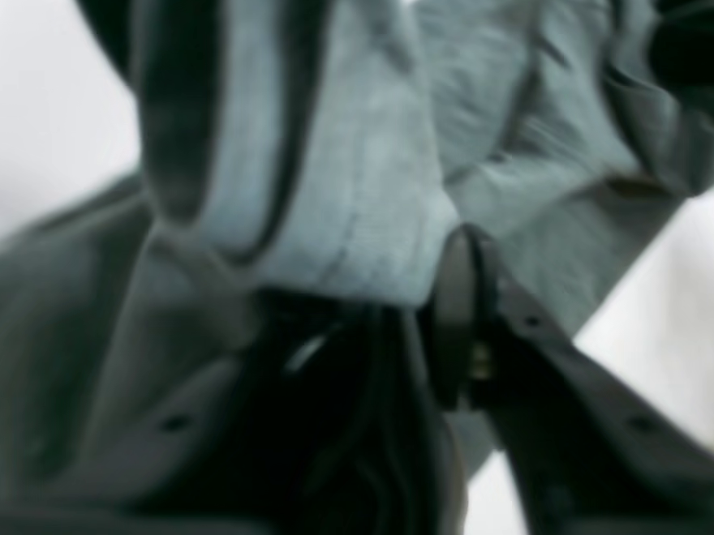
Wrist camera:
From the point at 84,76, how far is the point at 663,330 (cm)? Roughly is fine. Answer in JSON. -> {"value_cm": 28}
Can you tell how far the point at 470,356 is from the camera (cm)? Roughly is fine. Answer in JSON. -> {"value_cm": 9}
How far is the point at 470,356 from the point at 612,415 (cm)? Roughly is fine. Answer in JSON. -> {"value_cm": 3}
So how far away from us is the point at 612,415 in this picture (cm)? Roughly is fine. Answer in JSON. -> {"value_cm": 6}
